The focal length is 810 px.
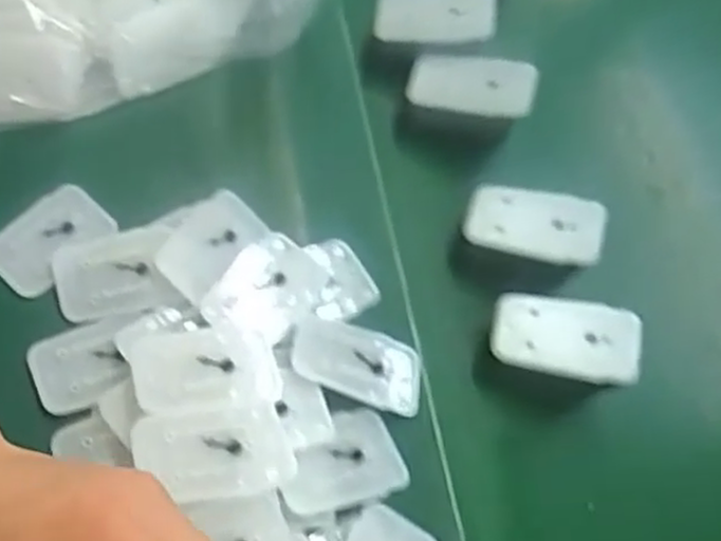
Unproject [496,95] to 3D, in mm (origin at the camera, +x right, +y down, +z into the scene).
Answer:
(70, -98, 514)

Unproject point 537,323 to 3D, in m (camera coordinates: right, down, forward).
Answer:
(0.086, 0.030, 0.459)

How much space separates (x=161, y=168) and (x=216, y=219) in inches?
2.80

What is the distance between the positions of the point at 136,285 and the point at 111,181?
0.101 m

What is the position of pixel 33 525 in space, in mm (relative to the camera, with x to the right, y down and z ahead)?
(-89, 70, 201)

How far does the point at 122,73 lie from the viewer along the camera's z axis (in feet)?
1.524

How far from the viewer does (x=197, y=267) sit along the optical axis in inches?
16.87

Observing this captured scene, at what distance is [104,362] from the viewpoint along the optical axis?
0.396m

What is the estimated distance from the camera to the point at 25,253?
0.409 metres

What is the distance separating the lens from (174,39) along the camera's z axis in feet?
1.522

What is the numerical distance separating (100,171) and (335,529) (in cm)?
25.7

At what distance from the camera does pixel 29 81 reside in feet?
1.421

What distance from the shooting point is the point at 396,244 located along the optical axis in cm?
50.2

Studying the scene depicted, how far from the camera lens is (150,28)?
463 mm

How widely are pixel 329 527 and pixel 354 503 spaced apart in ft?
0.057

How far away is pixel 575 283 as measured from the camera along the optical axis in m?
0.509

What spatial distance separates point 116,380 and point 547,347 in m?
0.223
